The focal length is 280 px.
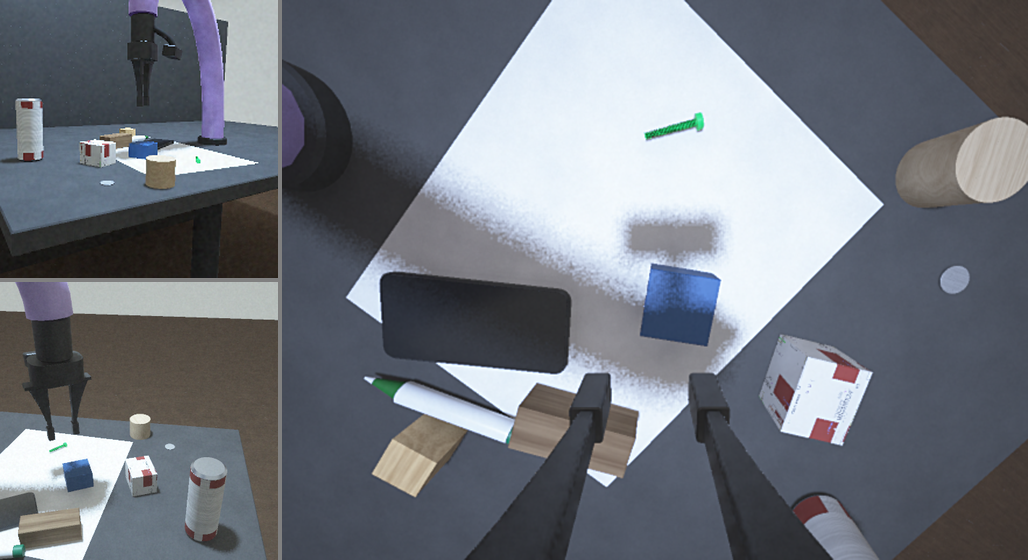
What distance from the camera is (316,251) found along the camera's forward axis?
0.229m

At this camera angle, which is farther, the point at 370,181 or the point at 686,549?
the point at 686,549

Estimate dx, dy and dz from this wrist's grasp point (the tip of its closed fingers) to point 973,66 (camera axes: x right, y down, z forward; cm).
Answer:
(84.4, -61.0, 62.6)

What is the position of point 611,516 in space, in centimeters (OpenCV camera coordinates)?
(-4.2, 22.9, 27.4)

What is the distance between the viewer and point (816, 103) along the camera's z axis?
20.9cm

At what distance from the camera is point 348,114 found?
211 millimetres

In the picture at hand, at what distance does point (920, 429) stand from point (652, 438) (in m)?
0.244

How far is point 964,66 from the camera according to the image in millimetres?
745

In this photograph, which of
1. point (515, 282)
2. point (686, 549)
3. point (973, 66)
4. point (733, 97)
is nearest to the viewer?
point (733, 97)

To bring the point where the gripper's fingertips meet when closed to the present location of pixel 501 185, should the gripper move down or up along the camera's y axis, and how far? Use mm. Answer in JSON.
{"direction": "up", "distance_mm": 119}

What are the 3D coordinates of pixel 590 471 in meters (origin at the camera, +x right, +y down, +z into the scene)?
(-0.061, 0.180, 0.264)

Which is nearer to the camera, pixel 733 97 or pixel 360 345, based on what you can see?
pixel 733 97

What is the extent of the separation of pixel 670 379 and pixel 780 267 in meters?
0.134

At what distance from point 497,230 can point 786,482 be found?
342mm

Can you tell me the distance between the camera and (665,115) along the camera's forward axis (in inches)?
8.29

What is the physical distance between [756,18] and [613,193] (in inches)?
6.25

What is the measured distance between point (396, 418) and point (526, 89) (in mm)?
304

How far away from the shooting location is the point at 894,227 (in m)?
0.225

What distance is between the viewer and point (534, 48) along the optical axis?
0.666 ft

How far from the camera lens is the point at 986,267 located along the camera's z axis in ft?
0.756

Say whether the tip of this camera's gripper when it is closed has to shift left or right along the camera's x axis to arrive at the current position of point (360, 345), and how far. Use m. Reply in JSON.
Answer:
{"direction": "left", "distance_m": 0.252}

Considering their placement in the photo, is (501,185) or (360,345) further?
(360,345)

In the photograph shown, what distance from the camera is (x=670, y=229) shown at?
0.225 meters

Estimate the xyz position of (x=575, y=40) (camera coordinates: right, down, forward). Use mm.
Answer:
(-57, -172, 202)

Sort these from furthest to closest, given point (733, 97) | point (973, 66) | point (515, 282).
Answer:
point (973, 66)
point (515, 282)
point (733, 97)

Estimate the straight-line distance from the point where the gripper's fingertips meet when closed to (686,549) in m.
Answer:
0.278

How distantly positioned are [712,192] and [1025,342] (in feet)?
0.985
